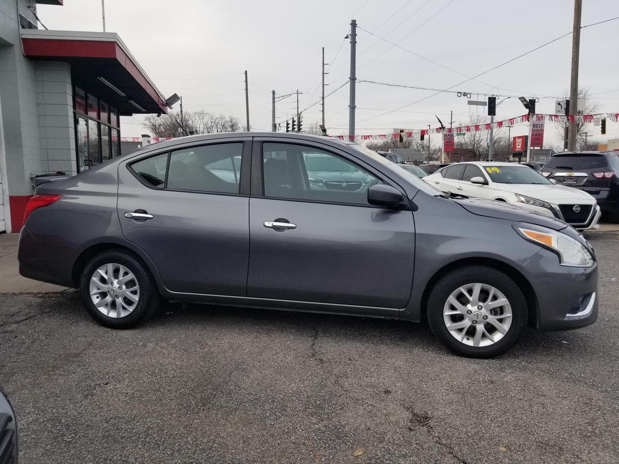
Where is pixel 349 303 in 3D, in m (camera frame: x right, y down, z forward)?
(0.32, 0.57, 3.72)

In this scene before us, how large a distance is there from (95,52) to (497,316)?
9058 mm

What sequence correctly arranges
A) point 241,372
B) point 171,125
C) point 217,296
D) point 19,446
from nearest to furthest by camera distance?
point 19,446, point 241,372, point 217,296, point 171,125

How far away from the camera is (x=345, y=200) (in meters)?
3.76

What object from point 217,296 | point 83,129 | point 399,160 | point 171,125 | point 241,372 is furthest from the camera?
point 171,125

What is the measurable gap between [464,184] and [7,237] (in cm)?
896

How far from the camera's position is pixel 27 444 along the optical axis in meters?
2.44

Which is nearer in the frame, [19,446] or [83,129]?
[19,446]

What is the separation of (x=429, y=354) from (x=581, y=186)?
28.7ft

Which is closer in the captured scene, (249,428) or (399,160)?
(249,428)

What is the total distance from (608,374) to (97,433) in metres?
3.34

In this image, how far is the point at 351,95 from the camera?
61.8 ft

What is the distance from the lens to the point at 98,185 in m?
4.17

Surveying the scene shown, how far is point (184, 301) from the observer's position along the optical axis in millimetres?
4227

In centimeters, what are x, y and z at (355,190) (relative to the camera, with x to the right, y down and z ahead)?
(37, -33, 379)

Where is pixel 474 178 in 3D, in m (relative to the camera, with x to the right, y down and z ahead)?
(3.18, -1.03, 9.04)

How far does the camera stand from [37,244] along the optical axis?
13.8 feet

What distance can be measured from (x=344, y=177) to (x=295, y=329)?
1409 mm

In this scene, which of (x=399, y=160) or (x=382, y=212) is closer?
(x=382, y=212)

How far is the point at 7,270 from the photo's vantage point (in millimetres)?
6148

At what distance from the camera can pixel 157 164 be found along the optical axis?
4145mm

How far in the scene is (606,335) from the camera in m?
4.06

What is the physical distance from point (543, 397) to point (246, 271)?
2294 millimetres
